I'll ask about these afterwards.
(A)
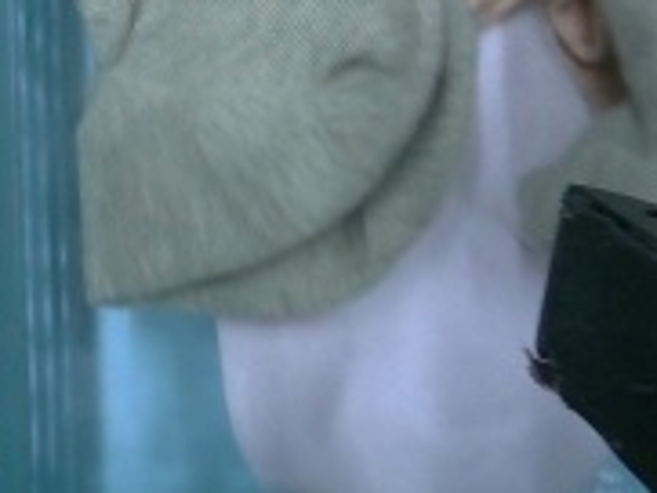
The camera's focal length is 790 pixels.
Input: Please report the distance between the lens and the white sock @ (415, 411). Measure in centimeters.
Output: 15.7 cm
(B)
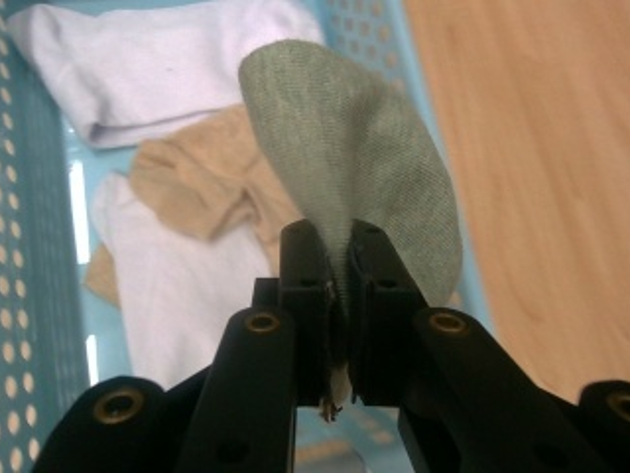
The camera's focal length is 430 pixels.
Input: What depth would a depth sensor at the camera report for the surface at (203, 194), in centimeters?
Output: 22.5 cm
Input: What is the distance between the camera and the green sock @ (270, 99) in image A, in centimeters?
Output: 14.0 cm
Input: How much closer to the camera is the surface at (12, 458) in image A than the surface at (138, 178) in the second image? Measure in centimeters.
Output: 7.1 cm
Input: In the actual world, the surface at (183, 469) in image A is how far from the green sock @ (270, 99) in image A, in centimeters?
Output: 8.2 cm
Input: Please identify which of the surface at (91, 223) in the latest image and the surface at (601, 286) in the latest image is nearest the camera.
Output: The surface at (91, 223) in the latest image
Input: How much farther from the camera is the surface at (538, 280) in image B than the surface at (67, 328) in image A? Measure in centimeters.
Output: 12.2 cm
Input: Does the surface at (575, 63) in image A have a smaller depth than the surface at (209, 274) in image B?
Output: Yes
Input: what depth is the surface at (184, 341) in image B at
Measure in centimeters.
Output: 20.7 cm
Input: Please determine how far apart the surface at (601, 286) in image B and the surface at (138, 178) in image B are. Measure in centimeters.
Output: 30.4 cm
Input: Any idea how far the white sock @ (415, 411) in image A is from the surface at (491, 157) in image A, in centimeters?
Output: 5.1 cm
